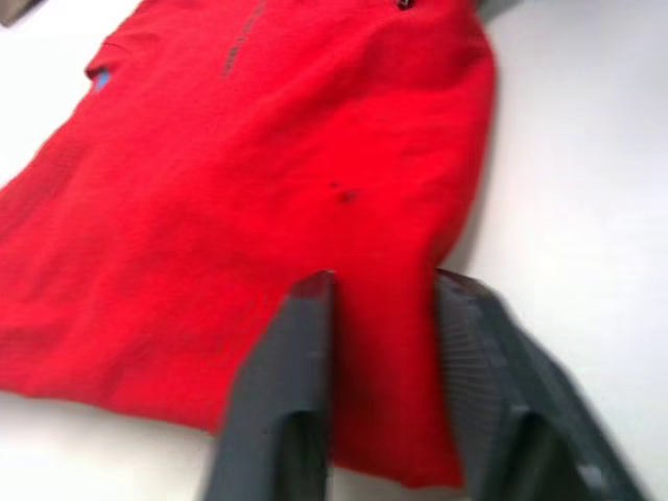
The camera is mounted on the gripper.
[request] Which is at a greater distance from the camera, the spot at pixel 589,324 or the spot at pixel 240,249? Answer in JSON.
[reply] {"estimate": "spot at pixel 240,249"}
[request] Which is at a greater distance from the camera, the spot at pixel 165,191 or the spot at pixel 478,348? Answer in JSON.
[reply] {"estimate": "spot at pixel 165,191"}
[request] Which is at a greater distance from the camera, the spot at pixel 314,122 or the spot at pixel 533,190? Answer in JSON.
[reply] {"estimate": "spot at pixel 314,122"}
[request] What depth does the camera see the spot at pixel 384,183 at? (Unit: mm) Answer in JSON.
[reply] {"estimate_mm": 113}
